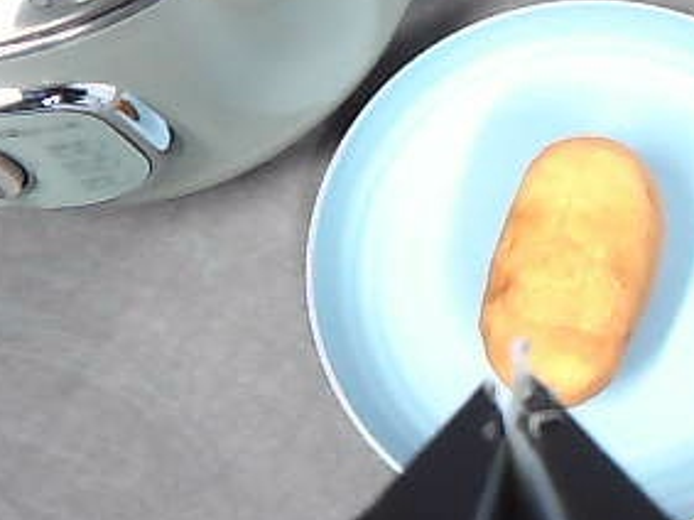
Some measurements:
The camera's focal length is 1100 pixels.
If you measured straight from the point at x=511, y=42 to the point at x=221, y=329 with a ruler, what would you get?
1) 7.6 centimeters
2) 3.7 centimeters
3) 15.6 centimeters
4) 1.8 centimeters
3)
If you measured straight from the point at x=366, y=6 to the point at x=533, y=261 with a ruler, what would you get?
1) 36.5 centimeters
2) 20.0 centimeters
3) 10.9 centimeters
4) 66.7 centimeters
3)
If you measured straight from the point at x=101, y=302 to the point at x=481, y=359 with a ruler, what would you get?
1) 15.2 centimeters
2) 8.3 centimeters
1)
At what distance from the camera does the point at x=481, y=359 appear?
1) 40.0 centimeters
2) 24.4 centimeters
1)
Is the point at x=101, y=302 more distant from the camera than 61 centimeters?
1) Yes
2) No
2)
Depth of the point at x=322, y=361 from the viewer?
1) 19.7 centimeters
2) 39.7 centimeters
2)
